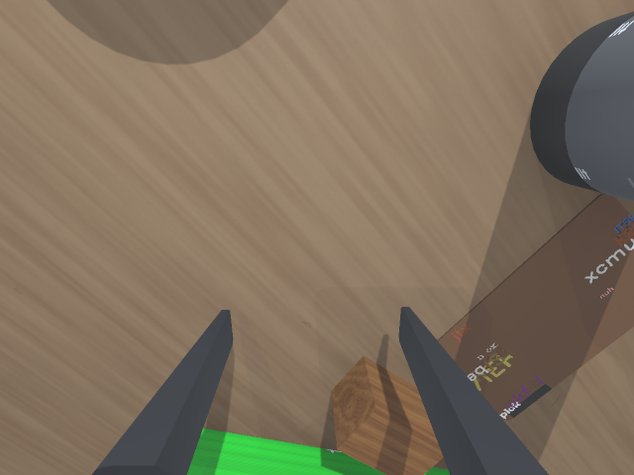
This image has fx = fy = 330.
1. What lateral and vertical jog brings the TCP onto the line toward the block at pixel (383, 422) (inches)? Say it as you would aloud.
one inch right, then one inch down
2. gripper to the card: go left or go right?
right
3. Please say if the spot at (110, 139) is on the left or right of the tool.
left
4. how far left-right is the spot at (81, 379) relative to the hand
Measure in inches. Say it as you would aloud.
four inches left
